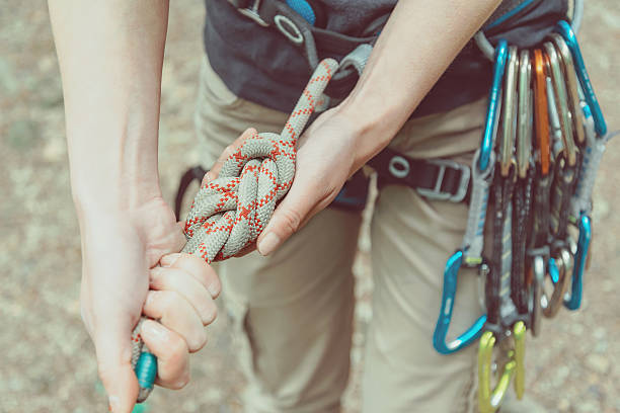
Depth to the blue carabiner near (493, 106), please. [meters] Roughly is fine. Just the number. 0.79
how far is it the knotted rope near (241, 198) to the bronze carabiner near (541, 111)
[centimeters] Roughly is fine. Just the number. 25
